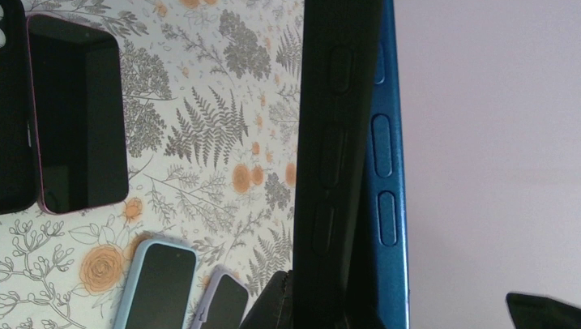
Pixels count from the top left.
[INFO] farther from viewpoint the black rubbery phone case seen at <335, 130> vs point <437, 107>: point <437, 107>
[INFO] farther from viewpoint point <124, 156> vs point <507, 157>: point <507, 157>
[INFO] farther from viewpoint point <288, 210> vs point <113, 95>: point <288, 210>
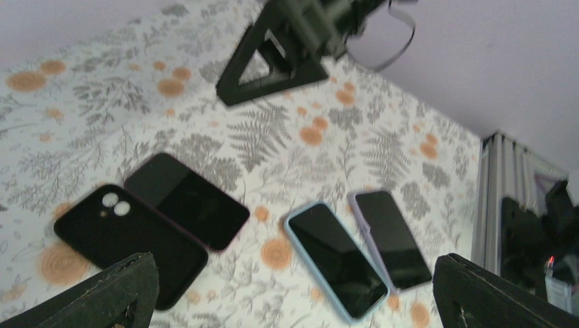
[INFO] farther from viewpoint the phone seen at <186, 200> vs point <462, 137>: point <462, 137>
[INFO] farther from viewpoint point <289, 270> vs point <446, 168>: point <446, 168>
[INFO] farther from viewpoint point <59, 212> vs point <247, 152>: point <247, 152>
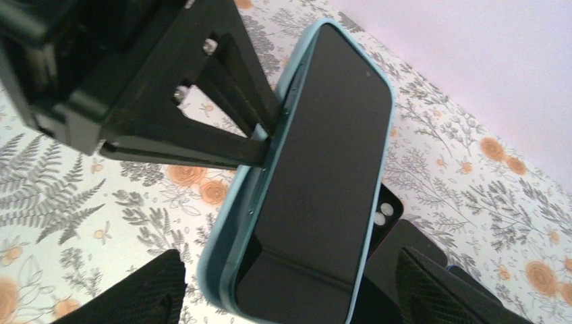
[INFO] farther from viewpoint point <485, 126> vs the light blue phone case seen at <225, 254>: point <485, 126>
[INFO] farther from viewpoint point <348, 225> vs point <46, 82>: point <348, 225>
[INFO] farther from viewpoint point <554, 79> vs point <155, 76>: point <554, 79>
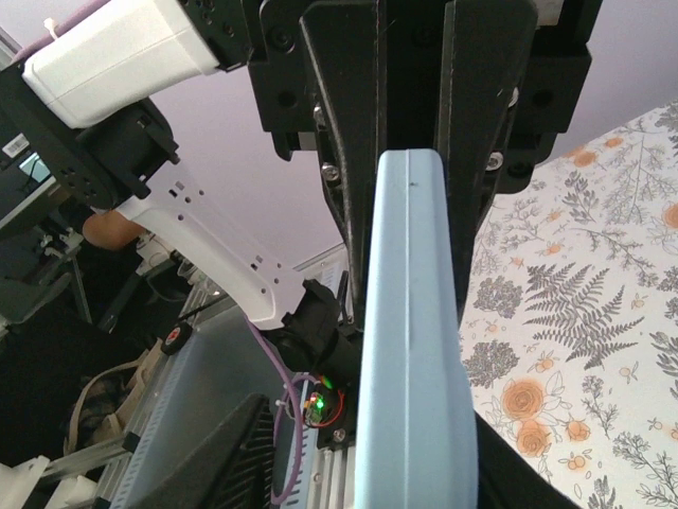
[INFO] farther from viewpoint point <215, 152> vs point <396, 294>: point <215, 152>
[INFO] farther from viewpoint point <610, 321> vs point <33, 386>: point <33, 386>
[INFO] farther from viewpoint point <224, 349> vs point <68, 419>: point <68, 419>
